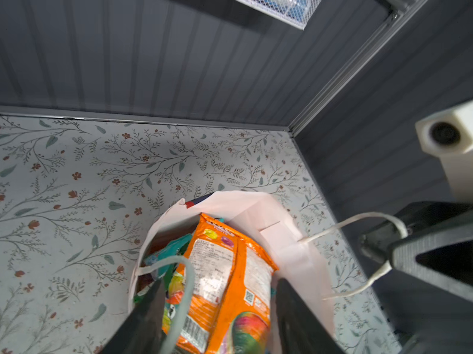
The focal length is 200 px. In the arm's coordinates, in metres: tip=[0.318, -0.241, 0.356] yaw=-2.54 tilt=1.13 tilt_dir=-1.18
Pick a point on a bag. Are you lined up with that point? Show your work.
Bag: pixel (250, 212)
Spot straight below the gripper: (142, 319)
Gap right in the picture ≈ 0.096 m
Gap up in the picture ≈ 0.108 m
Picture right, in the arm's axes = (cos(yaw), sin(yaw)) = (cos(-2.54), sin(-2.54)) = (-0.824, -0.566)
Picture up, in the arm's axes = (-sin(yaw), cos(yaw)) = (0.566, -0.824)
Move = gap right × picture right + gap up × picture up = 0.096 × (-0.824, -0.566) + 0.108 × (0.566, -0.824) = (-0.018, -0.143) m
New position = tip + move = (0.318, -0.241) + (-0.018, -0.143) = (0.300, -0.384) m
Length of the move = √((-0.018)² + (-0.143)²) = 0.144 m
Lined up (within 0.02 m)? 0.144 ≥ 0.02, so no
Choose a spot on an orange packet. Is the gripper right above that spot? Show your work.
Orange packet: pixel (240, 333)
Spot straight below the gripper: (142, 319)
Gap right in the picture ≈ 0.073 m
Gap up in the picture ≈ -0.017 m
Picture right, in the arm's axes = (cos(yaw), sin(yaw)) = (cos(-2.54), sin(-2.54)) = (-0.824, -0.566)
Picture up, in the arm's axes = (-sin(yaw), cos(yaw)) = (0.566, -0.824)
Move = gap right × picture right + gap up × picture up = 0.073 × (-0.824, -0.566) + (-0.017) × (0.566, -0.824) = (-0.070, -0.027) m
New position = tip + move = (0.318, -0.241) + (-0.070, -0.027) = (0.248, -0.268) m
Length of the move = √((-0.070)² + (-0.027)²) = 0.075 m
Lined up (within 0.02 m)? 0.075 ≥ 0.02, so no
